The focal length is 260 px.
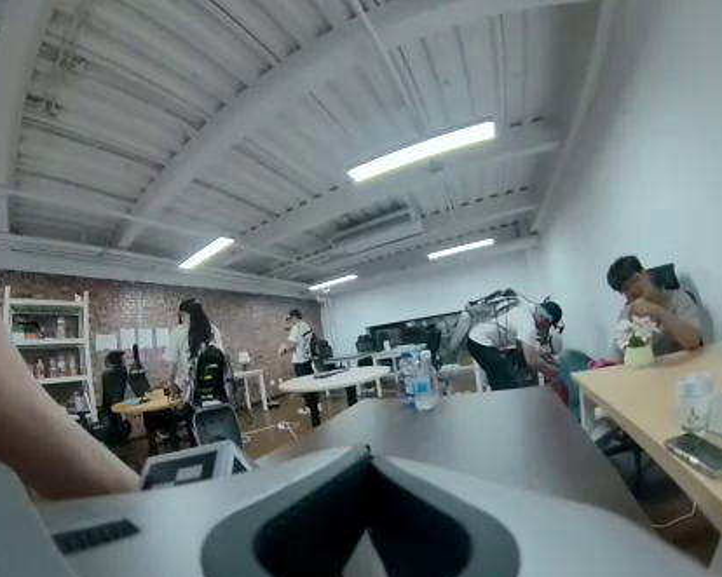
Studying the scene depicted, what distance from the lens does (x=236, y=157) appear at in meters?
2.519

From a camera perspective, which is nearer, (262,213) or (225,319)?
(262,213)

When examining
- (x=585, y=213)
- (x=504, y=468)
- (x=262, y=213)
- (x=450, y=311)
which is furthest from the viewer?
(x=450, y=311)

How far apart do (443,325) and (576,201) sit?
9.830 ft

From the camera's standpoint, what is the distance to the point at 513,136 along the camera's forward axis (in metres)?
2.530

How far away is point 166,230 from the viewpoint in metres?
3.403

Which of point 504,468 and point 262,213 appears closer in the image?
point 504,468

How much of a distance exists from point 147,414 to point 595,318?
538.7 centimetres

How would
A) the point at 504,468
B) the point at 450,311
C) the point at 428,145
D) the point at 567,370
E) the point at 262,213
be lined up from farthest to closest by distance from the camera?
the point at 450,311
the point at 262,213
the point at 428,145
the point at 567,370
the point at 504,468

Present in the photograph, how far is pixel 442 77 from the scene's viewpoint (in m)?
1.933

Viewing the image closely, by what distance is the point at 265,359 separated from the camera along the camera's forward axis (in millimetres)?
5182

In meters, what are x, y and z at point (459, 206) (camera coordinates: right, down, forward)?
(1.733, -1.485, 4.451)

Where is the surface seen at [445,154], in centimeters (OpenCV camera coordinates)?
(96.7, -158.7, 285.7)

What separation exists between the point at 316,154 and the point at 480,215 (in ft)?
9.819

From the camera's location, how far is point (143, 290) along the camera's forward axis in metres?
3.565

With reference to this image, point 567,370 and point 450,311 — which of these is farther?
point 450,311

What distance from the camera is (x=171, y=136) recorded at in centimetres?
201.1

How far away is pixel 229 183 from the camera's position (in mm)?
2904

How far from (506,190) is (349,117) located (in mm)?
3093

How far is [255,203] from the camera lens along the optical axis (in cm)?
341.0

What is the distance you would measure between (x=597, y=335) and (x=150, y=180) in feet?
18.220

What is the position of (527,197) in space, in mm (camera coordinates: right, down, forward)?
(2811, -1610, 3961)

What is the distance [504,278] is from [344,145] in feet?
11.451
